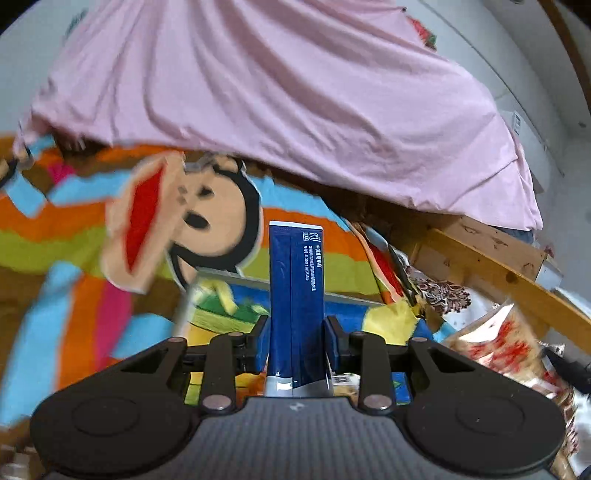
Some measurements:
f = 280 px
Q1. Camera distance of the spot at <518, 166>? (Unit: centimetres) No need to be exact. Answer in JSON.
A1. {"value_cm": 67}

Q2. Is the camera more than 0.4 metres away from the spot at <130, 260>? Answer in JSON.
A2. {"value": false}

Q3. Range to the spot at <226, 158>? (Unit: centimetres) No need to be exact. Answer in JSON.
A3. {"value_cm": 54}

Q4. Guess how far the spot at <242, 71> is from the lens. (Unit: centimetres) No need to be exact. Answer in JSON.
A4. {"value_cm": 55}

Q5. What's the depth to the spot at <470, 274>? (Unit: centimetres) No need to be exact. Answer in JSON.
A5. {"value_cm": 57}

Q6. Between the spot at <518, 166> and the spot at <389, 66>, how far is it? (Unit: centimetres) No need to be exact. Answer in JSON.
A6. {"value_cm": 56}

